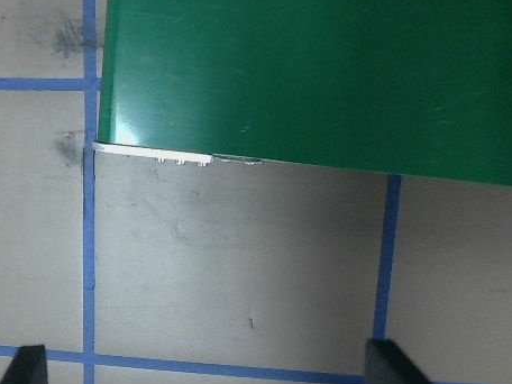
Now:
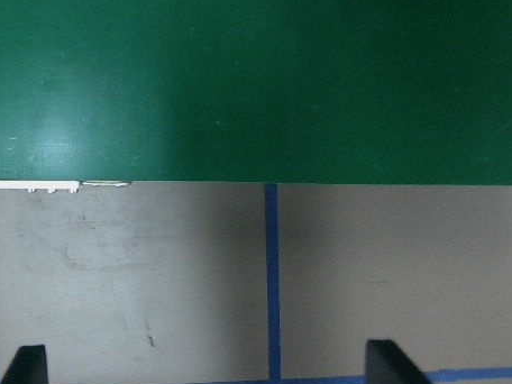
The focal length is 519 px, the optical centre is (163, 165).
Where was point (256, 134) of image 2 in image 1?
[402, 123]
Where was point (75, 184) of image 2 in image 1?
[206, 158]
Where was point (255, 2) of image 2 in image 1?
out of view
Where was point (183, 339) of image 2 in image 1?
[283, 325]
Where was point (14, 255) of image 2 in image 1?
[123, 223]
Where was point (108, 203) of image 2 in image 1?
[223, 181]
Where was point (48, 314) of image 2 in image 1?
[151, 285]
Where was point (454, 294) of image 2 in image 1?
out of view
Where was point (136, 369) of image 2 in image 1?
[232, 349]
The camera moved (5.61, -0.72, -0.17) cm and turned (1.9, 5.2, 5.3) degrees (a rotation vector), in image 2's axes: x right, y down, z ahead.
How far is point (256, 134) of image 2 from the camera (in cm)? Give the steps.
Match in image 1: (402, 123)
Lens distortion: small
Without the rotation = (402, 123) rotated by (-1.9, -5.2, -5.3) degrees = (343, 123)
Shift in x = 343 - 256 = 87 px
Pixels from centre = 343 - 163 = 180 px
Depth = (focal length · move right - pixels from centre · move ahead) / shift = (519 · 5.61 - 180 · (-0.17)) / 87 = (2911.59 - (-30.6)) / 87 = 2942.19 / 87 = 33.8 cm
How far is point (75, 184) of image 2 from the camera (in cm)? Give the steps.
Match in image 1: (206, 158)
Lens distortion: small
Without the rotation = (206, 158) rotated by (-1.9, -5.2, -5.3) degrees = (159, 173)
Shift in x = 159 - 75 = 84 px
Pixels from centre = 159 - 163 = -4 px
Depth = (focal length · move right - pixels from centre · move ahead) / shift = (519 · 5.61 - (-4) · (-0.17)) / 84 = (2911.59 - 0.68) / 84 = 2910.91 / 84 = 34.7 cm
